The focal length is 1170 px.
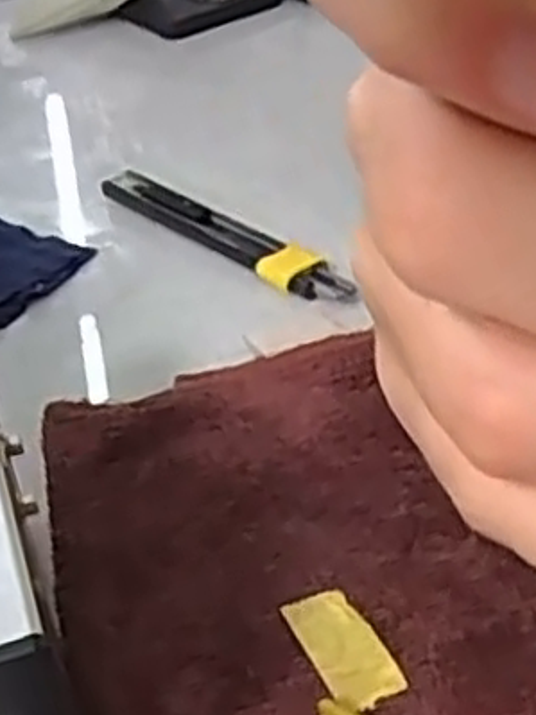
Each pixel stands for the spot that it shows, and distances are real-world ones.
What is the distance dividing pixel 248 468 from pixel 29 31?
16.67 inches

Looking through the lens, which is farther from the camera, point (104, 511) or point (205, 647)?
point (104, 511)

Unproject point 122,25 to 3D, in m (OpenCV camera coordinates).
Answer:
(-0.082, -0.187, 0.658)

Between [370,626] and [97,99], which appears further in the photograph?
[97,99]

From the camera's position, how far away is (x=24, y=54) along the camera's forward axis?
64.4 cm

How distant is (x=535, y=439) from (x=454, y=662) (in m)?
0.146

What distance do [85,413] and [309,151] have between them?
22.7 cm

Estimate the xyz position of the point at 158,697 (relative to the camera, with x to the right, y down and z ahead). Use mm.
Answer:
(-24, 75, 259)

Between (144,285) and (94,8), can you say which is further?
(94,8)

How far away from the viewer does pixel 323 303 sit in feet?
1.298

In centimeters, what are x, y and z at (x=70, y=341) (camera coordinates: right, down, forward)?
(-6.7, -0.6, 40.0)

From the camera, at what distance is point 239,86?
602 mm

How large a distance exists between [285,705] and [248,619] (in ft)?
0.091

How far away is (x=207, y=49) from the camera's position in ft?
2.102

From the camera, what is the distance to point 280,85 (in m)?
0.599

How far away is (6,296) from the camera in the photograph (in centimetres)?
41.7

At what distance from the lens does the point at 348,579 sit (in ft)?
0.917

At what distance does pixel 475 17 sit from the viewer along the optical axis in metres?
0.100

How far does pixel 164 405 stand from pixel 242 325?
2.41 inches

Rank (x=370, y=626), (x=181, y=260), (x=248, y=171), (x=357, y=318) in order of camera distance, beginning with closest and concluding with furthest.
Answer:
1. (x=370, y=626)
2. (x=357, y=318)
3. (x=181, y=260)
4. (x=248, y=171)

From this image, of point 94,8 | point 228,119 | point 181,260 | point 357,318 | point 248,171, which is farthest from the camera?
point 94,8

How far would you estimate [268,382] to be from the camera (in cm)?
35.0
